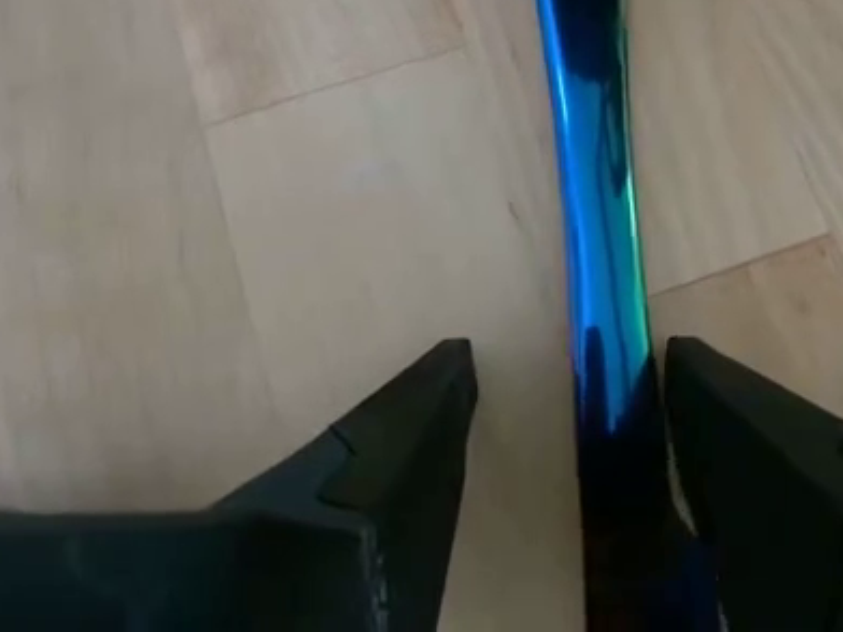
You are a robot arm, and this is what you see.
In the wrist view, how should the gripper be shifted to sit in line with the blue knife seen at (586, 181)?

0.0 centimetres right, then 3.0 centimetres up

